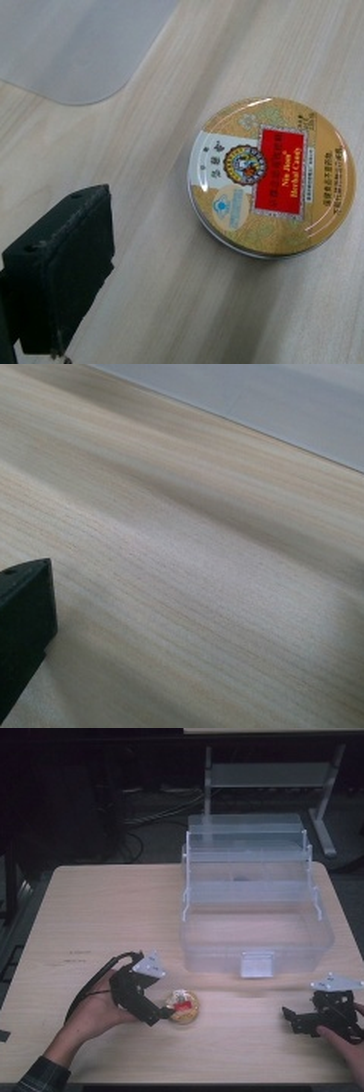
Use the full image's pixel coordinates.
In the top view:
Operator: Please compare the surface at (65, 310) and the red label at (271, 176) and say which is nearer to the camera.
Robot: the surface at (65, 310)
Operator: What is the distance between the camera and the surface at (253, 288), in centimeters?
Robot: 14.2 cm
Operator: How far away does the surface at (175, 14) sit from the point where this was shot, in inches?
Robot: 7.7 in
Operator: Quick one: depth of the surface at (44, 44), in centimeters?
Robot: 19.1 cm
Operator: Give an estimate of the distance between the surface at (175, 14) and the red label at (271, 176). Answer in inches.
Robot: 4.8 in
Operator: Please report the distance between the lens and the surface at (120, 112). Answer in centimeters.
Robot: 17.5 cm
